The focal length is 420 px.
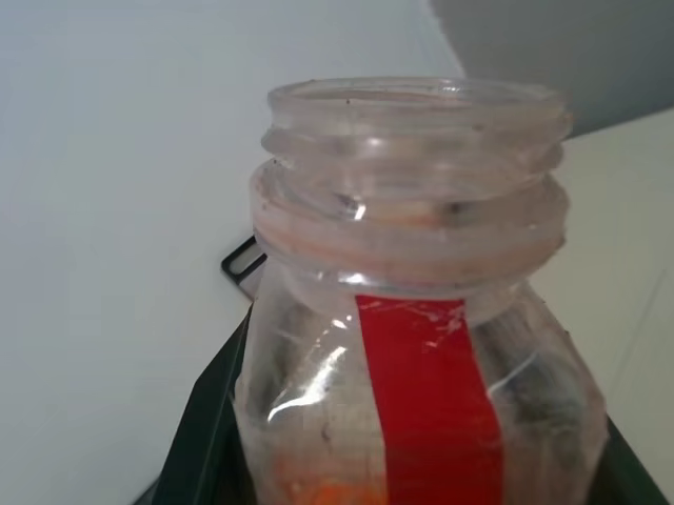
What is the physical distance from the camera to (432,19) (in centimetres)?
79.6

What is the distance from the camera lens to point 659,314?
1.085 feet

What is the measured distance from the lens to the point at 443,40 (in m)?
0.807

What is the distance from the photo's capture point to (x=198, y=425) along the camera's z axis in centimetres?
6.4

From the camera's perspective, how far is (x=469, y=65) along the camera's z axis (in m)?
0.833

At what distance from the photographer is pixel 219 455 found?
0.060 meters

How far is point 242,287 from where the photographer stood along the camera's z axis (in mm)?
575

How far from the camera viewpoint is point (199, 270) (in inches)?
22.01

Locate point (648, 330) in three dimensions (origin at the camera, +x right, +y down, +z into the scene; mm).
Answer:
(242, 59, 323)

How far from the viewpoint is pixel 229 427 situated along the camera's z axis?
0.210 feet
